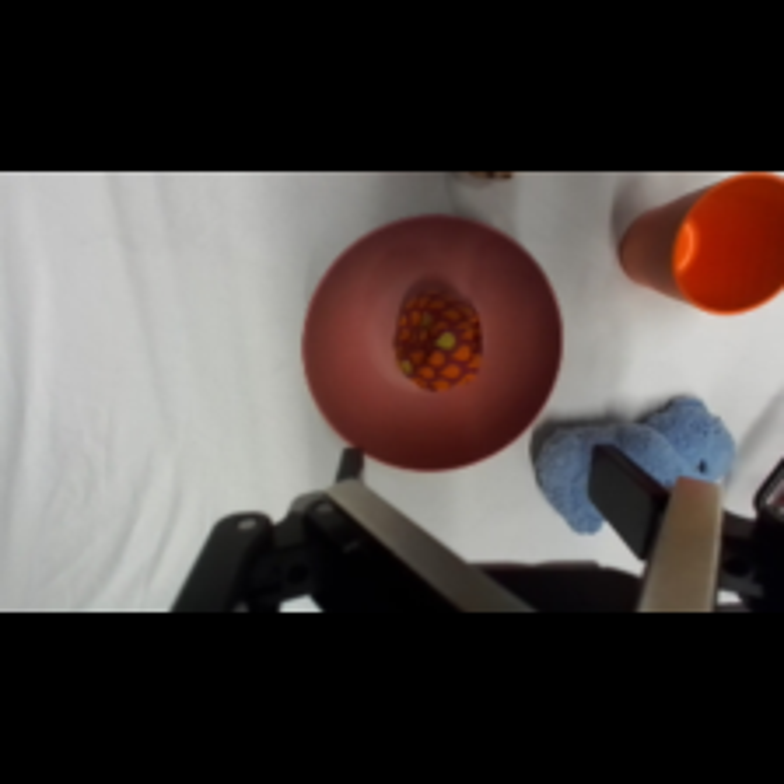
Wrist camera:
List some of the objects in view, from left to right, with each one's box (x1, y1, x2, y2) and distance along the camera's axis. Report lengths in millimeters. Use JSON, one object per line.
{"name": "red bowl", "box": [304, 217, 564, 472], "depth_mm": 320}
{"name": "orange patterned ball", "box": [396, 294, 483, 392], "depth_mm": 289}
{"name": "blue plush toy", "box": [536, 399, 735, 536], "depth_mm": 312}
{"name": "orange cup", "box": [620, 172, 784, 315], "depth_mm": 293}

